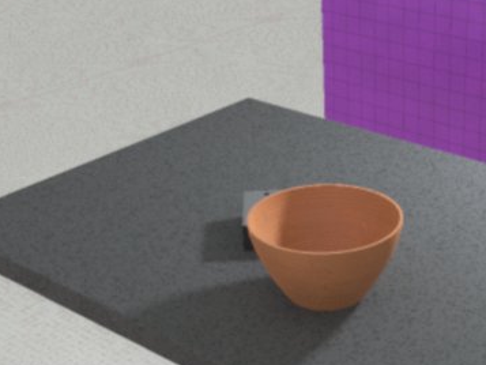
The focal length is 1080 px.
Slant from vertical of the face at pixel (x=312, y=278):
22°
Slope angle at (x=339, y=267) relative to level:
74°
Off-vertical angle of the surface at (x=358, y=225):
24°
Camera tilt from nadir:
66°
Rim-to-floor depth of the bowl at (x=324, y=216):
8 centimetres
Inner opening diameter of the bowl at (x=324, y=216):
16 centimetres
